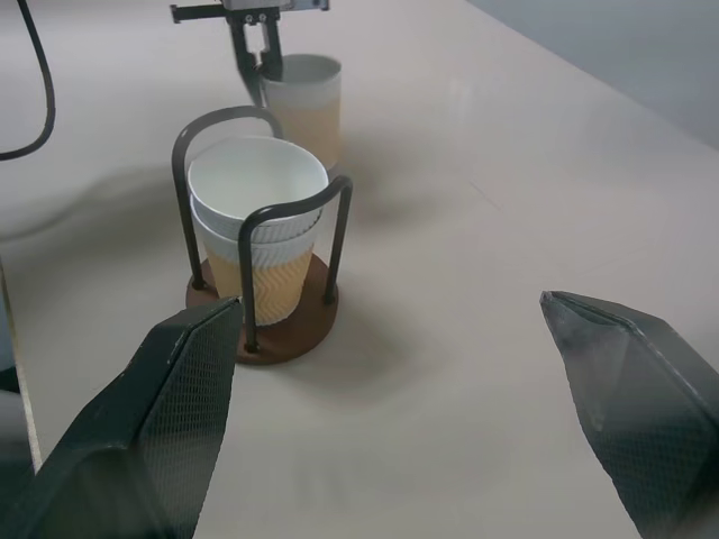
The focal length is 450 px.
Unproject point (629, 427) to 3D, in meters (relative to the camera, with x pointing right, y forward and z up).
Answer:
(0.045, 0.072, -0.026)

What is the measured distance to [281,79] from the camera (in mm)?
363

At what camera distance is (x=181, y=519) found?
0.068m

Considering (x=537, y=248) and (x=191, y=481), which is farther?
(x=537, y=248)

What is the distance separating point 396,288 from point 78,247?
24.1 centimetres

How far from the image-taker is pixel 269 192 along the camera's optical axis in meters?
0.239

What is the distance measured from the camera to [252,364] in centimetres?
27.9

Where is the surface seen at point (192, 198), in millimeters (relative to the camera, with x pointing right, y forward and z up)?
(-85, 233, 37)

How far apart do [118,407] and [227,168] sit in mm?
197

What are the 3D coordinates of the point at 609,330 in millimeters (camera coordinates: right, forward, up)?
(45, 77, -11)

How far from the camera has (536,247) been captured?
1.295 feet

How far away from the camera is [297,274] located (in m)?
0.265

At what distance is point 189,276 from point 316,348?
0.110 metres

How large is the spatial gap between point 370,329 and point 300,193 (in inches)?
4.56

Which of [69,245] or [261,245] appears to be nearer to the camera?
[261,245]

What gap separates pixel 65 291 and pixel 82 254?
0.114 feet

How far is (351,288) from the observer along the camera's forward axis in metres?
0.330

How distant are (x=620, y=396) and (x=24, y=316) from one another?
339 millimetres

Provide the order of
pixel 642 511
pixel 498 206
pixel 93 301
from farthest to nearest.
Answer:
pixel 498 206, pixel 93 301, pixel 642 511

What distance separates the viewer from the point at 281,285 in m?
0.261

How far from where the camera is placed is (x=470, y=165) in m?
0.468

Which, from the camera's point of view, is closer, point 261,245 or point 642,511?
point 642,511

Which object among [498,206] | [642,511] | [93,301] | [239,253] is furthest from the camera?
[498,206]
